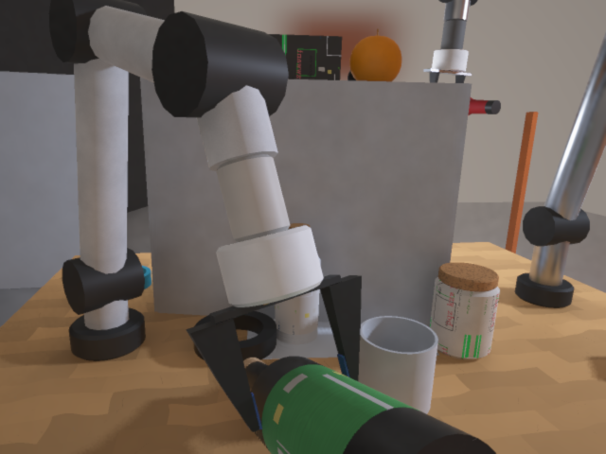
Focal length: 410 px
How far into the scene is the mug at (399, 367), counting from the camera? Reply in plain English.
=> The scene depth at the mug at (399, 367) is 41.2 centimetres.
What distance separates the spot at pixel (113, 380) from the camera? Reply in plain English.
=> From the look of it, the spot at pixel (113, 380) is 48.1 centimetres from the camera.
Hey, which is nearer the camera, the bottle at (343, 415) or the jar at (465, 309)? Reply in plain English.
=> From the camera's viewpoint, the closer of the bottle at (343, 415) and the jar at (465, 309) is the bottle.
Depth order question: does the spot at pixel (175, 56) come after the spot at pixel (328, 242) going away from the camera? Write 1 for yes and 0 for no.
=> 0
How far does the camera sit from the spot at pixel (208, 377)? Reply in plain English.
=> In camera coordinates, the spot at pixel (208, 377) has a depth of 49.2 centimetres.
